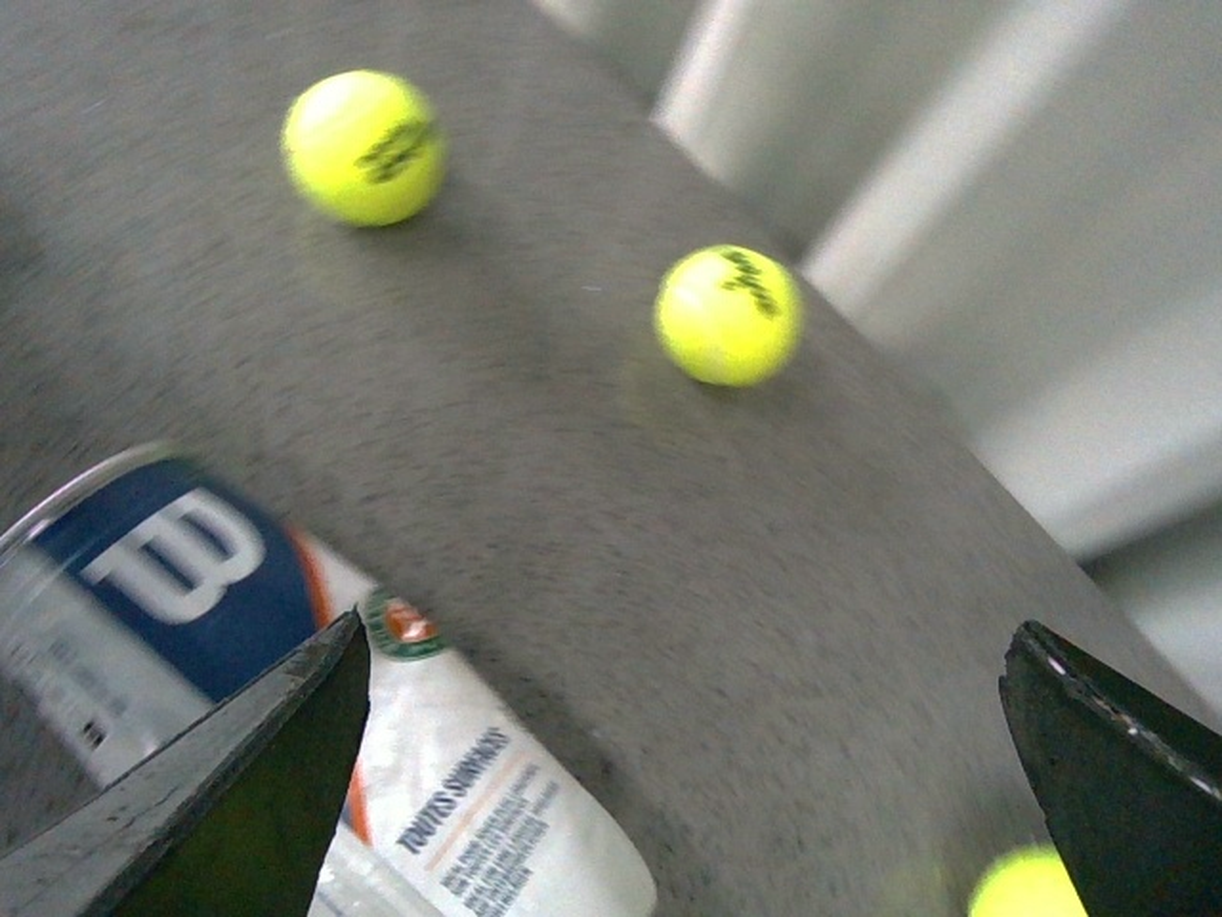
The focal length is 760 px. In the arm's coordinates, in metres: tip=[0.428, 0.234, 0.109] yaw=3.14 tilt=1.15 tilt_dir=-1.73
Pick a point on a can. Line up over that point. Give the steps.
Can: pixel (155, 591)
Spot straight below the gripper: (467, 818)
Gap right in the image: about -0.095 m
Gap up in the image: about 0.051 m
Image right, in the arm's axes = (cos(yaw), sin(yaw)) = (cos(3.14), sin(3.14)) = (-1.000, 0.002)
Image up, in the arm's axes = (-sin(yaw), cos(yaw)) = (-0.002, -1.000)
Move = gap right * image right + gap up * image up = -0.095 * (-1.000, 0.002) + 0.051 * (-0.002, -1.000) = (0.095, -0.051) m
Target = tip + move = (0.428, 0.234) + (0.095, -0.051) = (0.523, 0.183) m
Length of the move = sqrt(0.095^2 + (-0.051)^2) = 0.108 m
Lined up before the move (within 0.02 m)? 0.108 >= 0.02, so no
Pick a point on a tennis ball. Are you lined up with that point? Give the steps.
Tennis ball: pixel (363, 148)
Spot straight below the gripper: (467, 818)
Gap right in the image: about -0.078 m
Gap up in the image: about 0.264 m
Image right, in the arm's axes = (cos(yaw), sin(yaw)) = (cos(3.14), sin(3.14)) = (-1.000, 0.002)
Image up, in the arm's axes = (-sin(yaw), cos(yaw)) = (-0.002, -1.000)
Move = gap right * image right + gap up * image up = -0.078 * (-1.000, 0.002) + 0.264 * (-0.002, -1.000) = (0.077, -0.264) m
Target = tip + move = (0.428, 0.234) + (0.077, -0.264) = (0.505, -0.030) m
Length of the move = sqrt(0.077^2 + (-0.264)^2) = 0.275 m
Lined up (within 0.02 m)? 0.275 >= 0.02, so no
